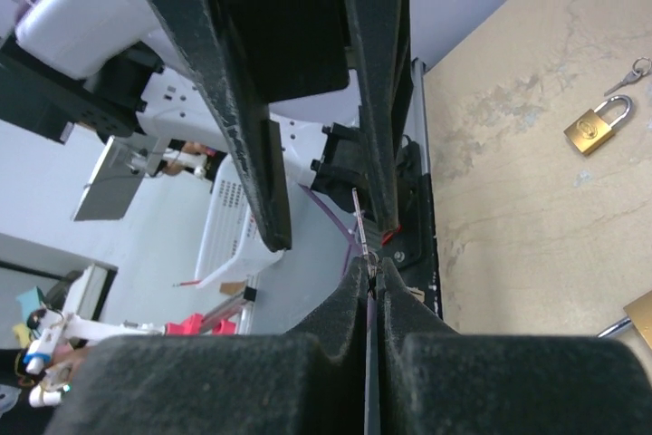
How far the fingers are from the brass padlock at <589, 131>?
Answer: 302 millimetres
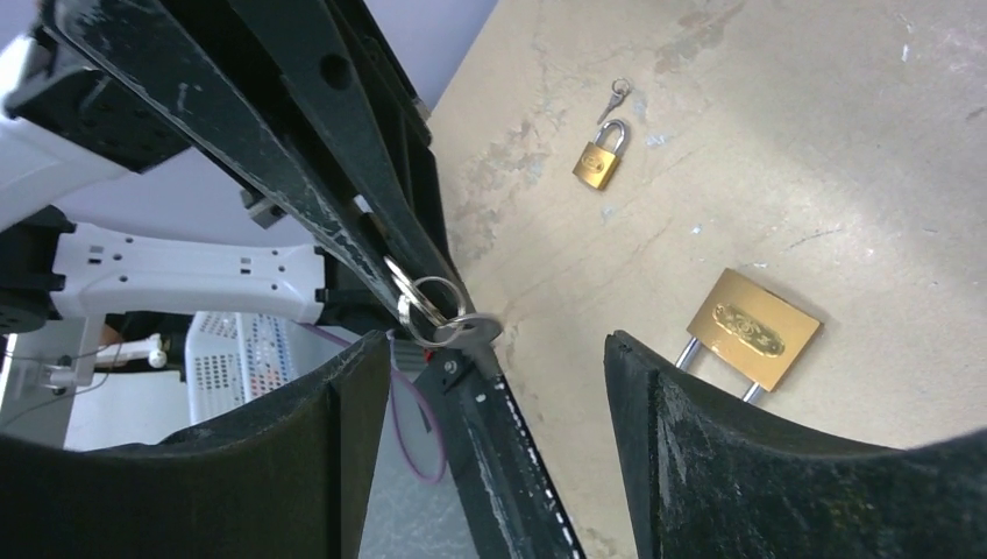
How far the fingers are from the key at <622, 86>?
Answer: 358 millimetres
